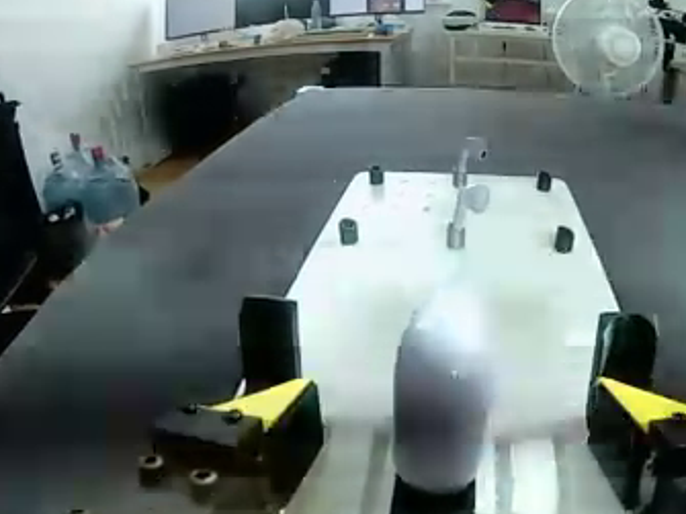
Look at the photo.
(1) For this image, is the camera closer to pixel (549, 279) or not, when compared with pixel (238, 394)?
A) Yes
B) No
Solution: B
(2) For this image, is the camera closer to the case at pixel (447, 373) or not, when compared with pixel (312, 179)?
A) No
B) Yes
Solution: B
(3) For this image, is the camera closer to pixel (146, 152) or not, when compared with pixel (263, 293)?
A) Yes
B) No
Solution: B
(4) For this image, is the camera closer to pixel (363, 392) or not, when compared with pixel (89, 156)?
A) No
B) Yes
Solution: B
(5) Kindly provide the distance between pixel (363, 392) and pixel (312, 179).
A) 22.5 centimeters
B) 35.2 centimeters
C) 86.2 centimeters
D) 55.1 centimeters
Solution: A
